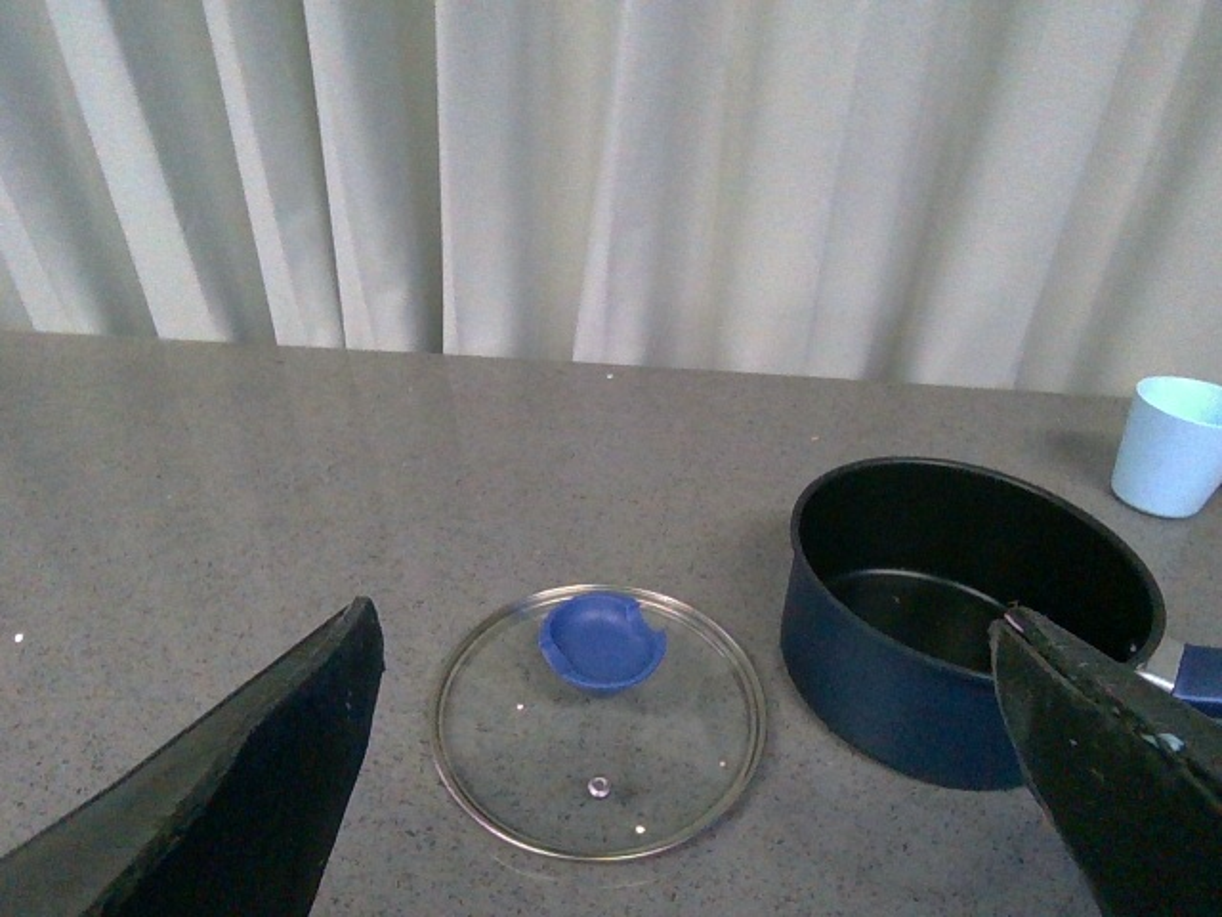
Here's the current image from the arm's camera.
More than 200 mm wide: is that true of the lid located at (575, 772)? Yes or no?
no

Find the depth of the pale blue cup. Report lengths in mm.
524 mm

